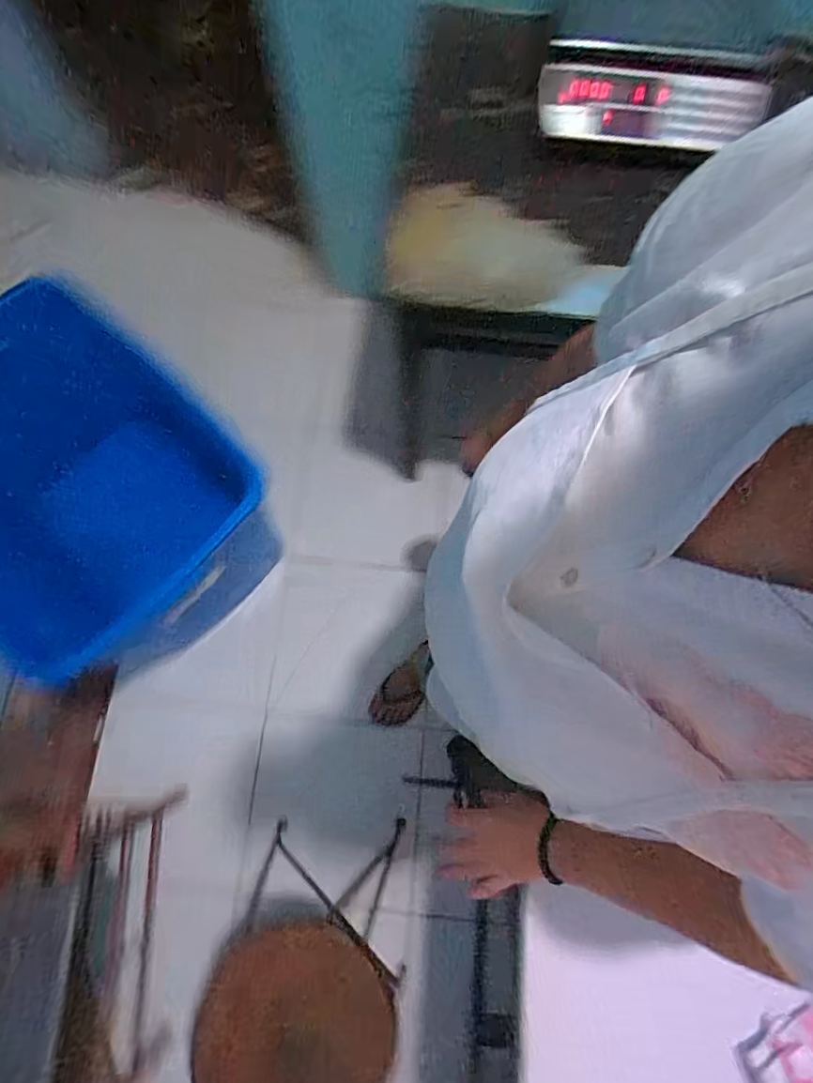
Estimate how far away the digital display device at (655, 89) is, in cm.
74.5
